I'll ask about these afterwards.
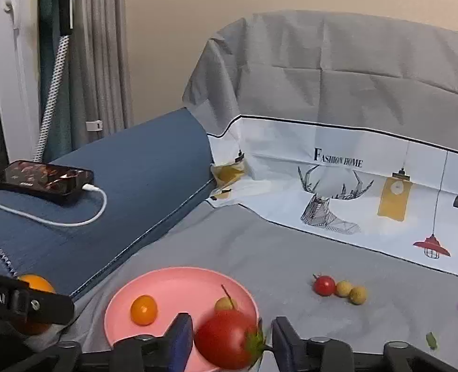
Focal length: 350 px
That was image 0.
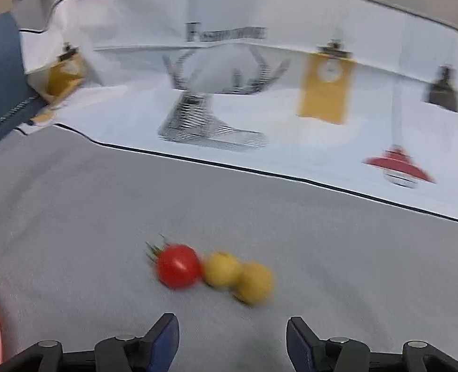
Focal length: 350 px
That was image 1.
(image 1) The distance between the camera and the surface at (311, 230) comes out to 28.8 centimeters.
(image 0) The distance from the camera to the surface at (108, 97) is 110.1 centimeters.
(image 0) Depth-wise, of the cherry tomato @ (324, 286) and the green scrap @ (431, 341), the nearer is the green scrap.
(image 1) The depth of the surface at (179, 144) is 39.0 centimeters.
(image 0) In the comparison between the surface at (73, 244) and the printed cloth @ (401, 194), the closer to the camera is the surface at (73, 244).
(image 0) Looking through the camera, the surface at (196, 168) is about 72.3 centimeters away.
